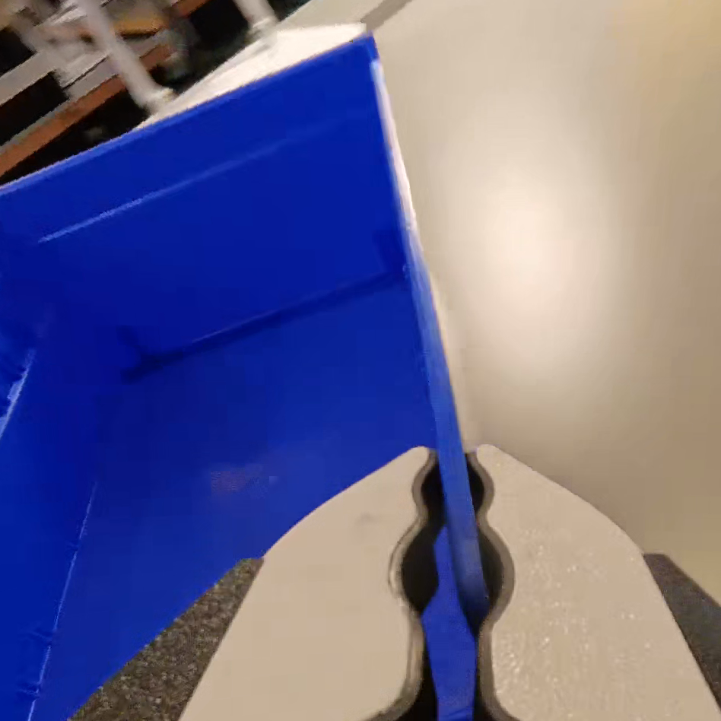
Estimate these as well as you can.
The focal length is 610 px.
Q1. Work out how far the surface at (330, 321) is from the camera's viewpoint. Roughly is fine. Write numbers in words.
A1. Fourteen inches.

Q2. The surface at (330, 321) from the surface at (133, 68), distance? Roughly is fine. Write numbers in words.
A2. Eighteen inches.

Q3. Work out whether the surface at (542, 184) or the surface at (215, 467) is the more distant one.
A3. The surface at (542, 184).

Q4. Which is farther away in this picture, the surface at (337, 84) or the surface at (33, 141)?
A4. The surface at (33, 141).

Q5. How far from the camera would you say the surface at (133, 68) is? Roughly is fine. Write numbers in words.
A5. Twenty-seven inches.

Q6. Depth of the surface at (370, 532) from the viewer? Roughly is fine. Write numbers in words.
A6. Four inches.

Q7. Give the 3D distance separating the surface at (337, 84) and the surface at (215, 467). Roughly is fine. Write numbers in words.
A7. Seven inches.

